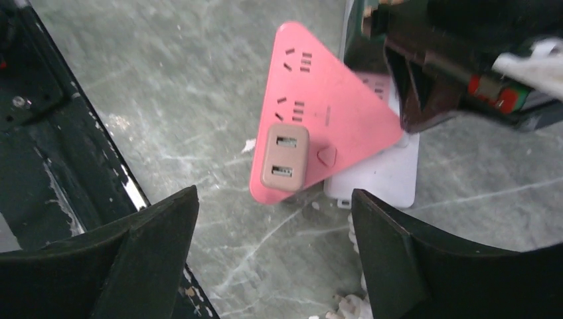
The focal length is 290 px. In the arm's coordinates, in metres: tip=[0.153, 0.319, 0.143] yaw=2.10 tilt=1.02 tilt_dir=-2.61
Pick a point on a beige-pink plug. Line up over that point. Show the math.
Beige-pink plug: pixel (285, 158)
Where the gripper would land: (280, 196)
Offset right in the image ≈ 0.005 m
Offset up in the image ≈ 0.023 m
Image right, in the arm's axes = (cos(yaw), sin(yaw)) = (cos(2.10), sin(2.10)) = (-0.505, 0.863)
Image up, in the arm's axes = (-sin(yaw), cos(yaw)) = (-0.863, -0.505)
Move = offset right × image right + offset up × image up = 0.005 × (-0.505, 0.863) + 0.023 × (-0.863, -0.505) = (-0.022, -0.007) m
Target = tip + move = (0.153, 0.319) + (-0.022, -0.007) = (0.131, 0.312) m
Distance to move = √((-0.022)² + (-0.007)²) = 0.023 m
Lined up before the move (within 0.02 m)? 0.023 ≥ 0.02, so no
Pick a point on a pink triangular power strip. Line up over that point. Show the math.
Pink triangular power strip: pixel (313, 86)
Where the gripper would land: (280, 196)
Offset right in the image ≈ 0.026 m
Offset up in the image ≈ 0.088 m
Image right, in the arm's axes = (cos(yaw), sin(yaw)) = (cos(2.10), sin(2.10)) = (-0.505, 0.863)
Image up, in the arm's axes = (-sin(yaw), cos(yaw)) = (-0.863, -0.505)
Move = offset right × image right + offset up × image up = 0.026 × (-0.505, 0.863) + 0.088 × (-0.863, -0.505) = (-0.089, -0.022) m
Target = tip + move = (0.153, 0.319) + (-0.089, -0.022) = (0.064, 0.297) m
Distance to move = √((-0.089)² + (-0.022)²) = 0.092 m
Lined up before the move (within 0.02 m)? 0.092 ≥ 0.02, so no
